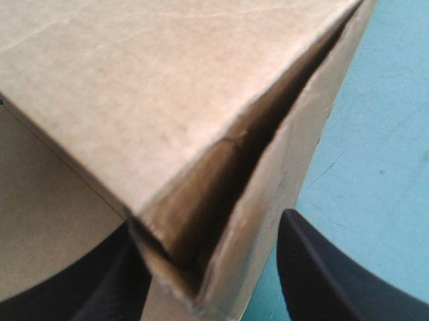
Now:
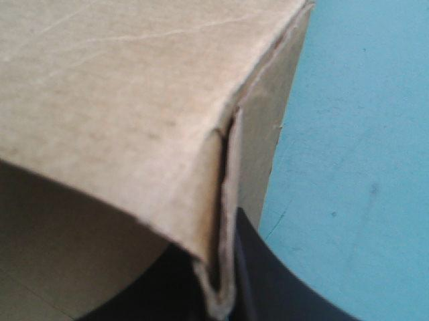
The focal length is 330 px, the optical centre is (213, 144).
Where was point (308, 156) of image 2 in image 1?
[364, 117]
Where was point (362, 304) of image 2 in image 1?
[397, 255]
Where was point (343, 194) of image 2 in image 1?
[395, 155]
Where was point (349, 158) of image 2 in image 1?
[406, 124]
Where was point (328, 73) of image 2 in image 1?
[398, 41]
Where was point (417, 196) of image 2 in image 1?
out of view
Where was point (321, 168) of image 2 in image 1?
[376, 129]
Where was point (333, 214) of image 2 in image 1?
[381, 172]
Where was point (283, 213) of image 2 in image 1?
[332, 164]
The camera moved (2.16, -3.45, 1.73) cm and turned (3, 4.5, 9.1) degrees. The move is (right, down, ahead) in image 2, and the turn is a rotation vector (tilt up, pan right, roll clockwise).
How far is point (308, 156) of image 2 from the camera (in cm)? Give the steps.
Same point in image 1: (364, 117)
Lens distortion: small
Without the rotation = (364, 117) rotated by (-3, -4.5, -9.1) degrees = (329, 114)
Parallax in y = 114 - 156 = -42 px
Pixels from centre = 114 - 144 = -30 px
Depth = (focal length * move down - pixels from centre * move ahead) / parallax = (330 * (-3.45) - (-30) * 1.73) / (-42) = (-1138.5 - (-51.9)) / (-42) = -1086.6 / (-42) = 25.9 cm
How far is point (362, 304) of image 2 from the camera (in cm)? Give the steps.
Same point in image 1: (397, 255)
Lens distortion: small
Without the rotation = (397, 255) rotated by (-3, -4.5, -9.1) degrees = (383, 241)
Parallax in y = 241 - 304 = -63 px
Pixels from centre = 241 - 144 = 97 px
Depth = (focal length * move down - pixels from centre * move ahead) / parallax = (330 * (-3.45) - 97 * 1.73) / (-63) = (-1138.5 - 167.81) / (-63) = -1306.31 / (-63) = 20.7 cm
